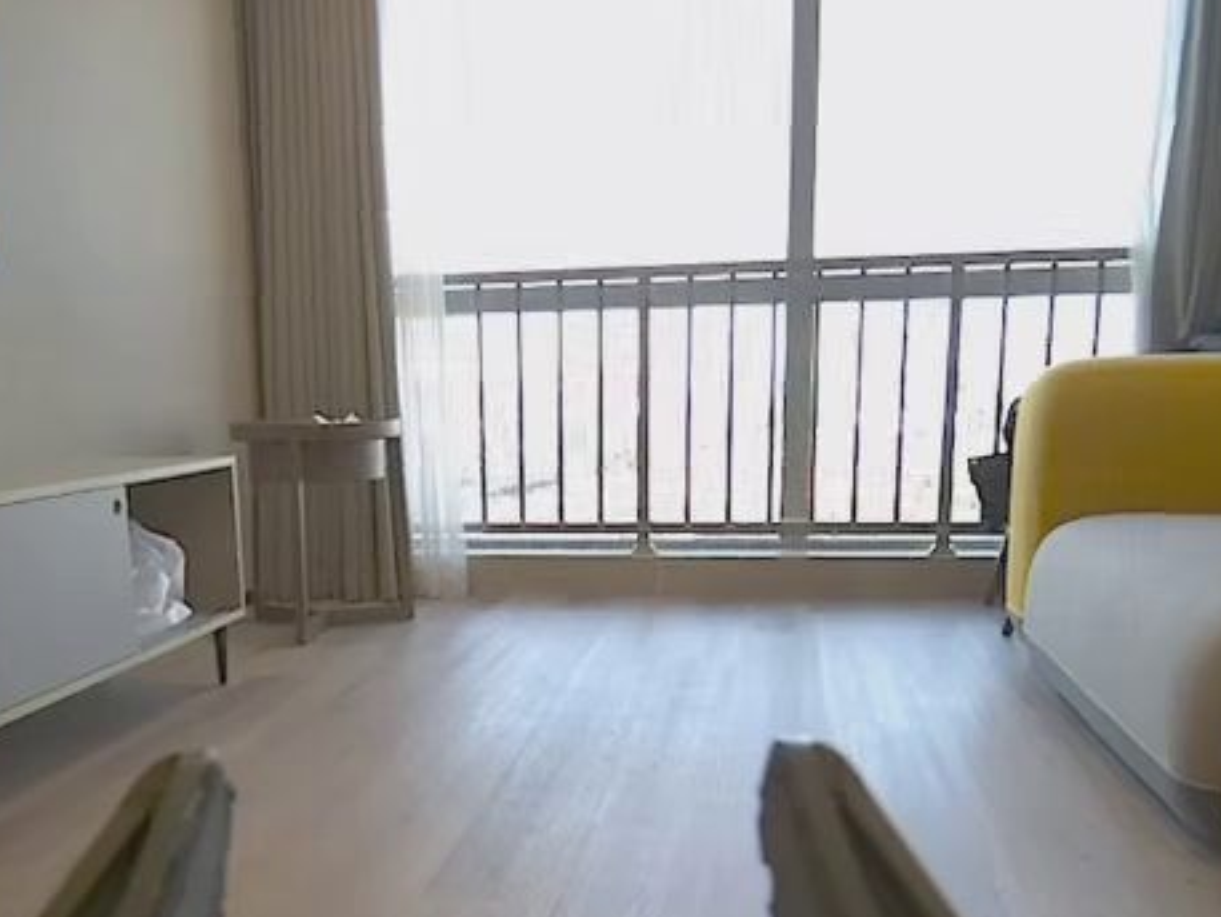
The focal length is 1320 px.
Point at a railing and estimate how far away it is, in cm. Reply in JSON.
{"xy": [713, 403], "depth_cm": 367.5}
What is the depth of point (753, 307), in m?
3.605
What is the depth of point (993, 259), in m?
3.409
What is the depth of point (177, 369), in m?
3.223
